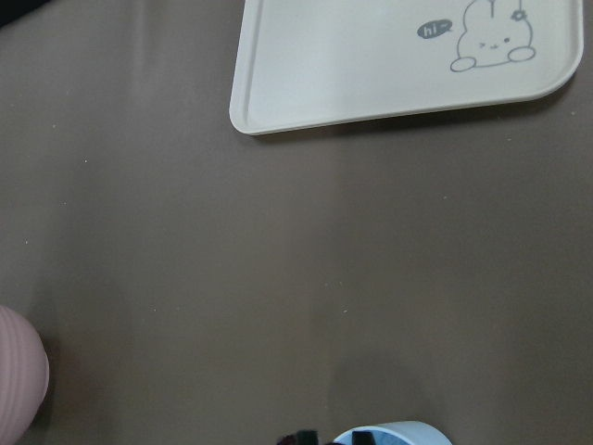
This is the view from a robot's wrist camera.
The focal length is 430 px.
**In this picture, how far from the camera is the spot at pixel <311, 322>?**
35.7cm

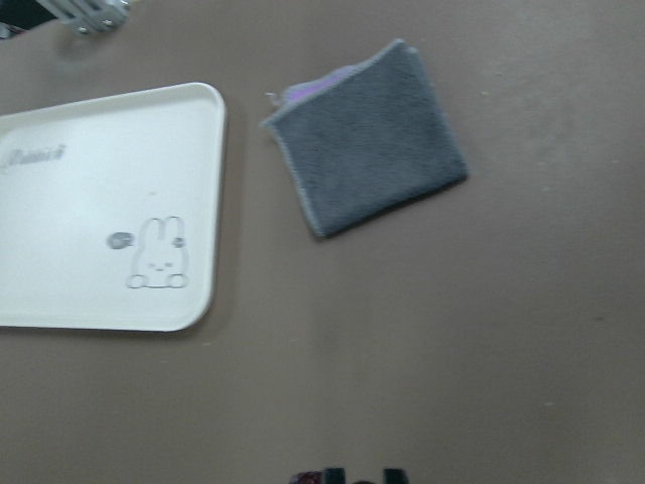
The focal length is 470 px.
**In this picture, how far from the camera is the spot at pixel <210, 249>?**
38.3cm

